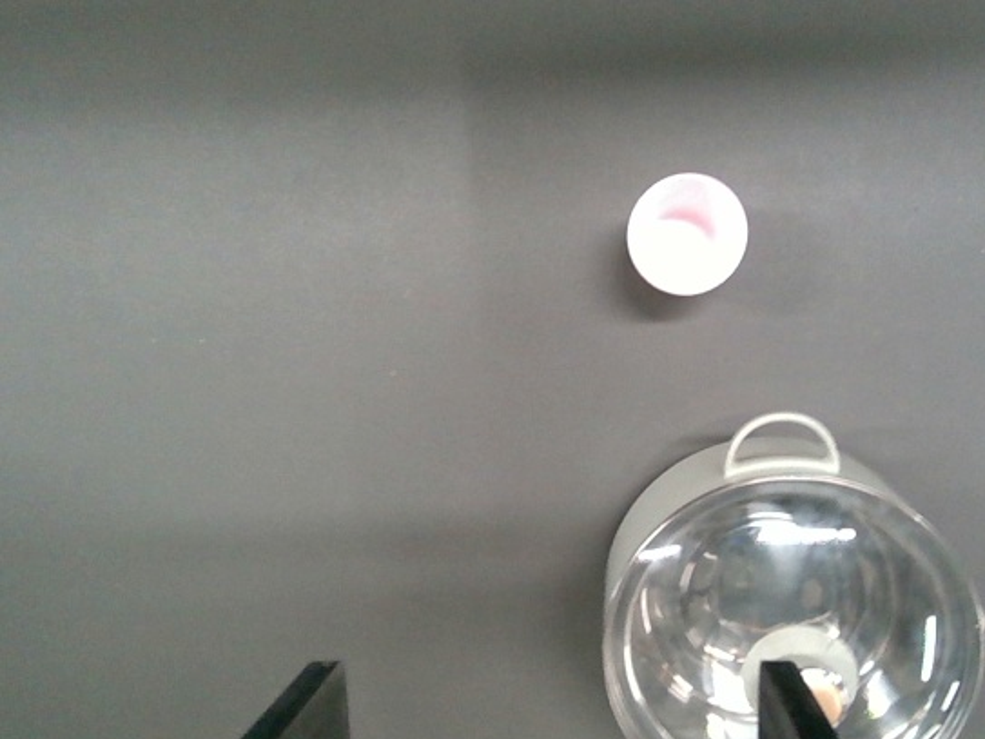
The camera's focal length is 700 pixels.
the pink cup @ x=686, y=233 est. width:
8.5 centimetres
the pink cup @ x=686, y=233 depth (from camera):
52.4 centimetres
